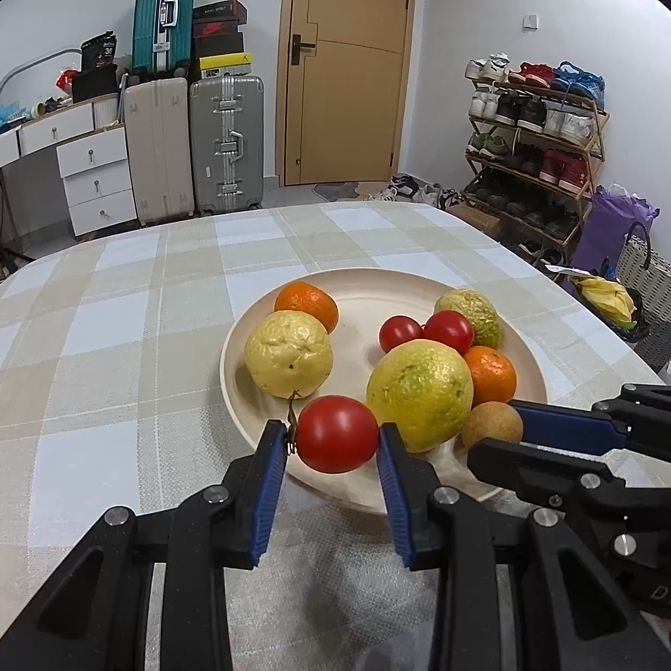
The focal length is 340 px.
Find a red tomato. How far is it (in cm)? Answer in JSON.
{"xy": [337, 434], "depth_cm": 10.6}
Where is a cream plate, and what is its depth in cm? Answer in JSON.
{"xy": [368, 279], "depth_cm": 26.4}
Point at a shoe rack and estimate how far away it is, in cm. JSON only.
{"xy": [532, 148], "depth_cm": 116.2}
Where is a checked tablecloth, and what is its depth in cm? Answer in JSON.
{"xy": [94, 351], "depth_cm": 20.9}
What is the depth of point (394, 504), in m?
0.09
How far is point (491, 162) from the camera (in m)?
1.34
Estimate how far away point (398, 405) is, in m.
0.14
